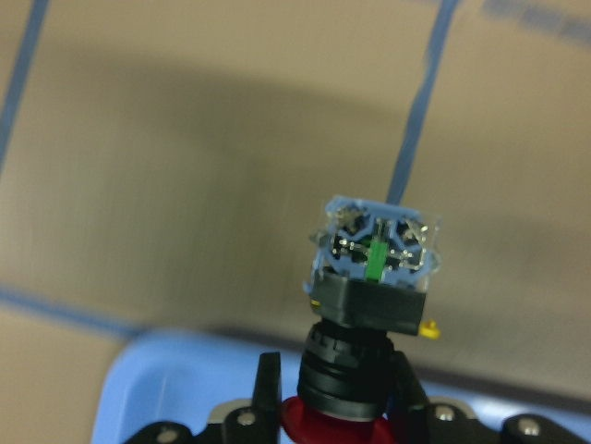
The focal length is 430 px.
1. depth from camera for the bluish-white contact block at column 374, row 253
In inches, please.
5.1 inches, roughly.
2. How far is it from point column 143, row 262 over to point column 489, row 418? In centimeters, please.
approx 24.9 centimeters
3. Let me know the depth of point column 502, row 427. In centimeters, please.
Roughly 10.5 centimeters from the viewpoint.
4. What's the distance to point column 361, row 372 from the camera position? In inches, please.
Around 5.2 inches.
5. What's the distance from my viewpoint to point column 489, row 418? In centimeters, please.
Point column 489, row 418 sits about 27.4 centimeters away.
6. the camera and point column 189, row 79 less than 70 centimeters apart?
Yes.
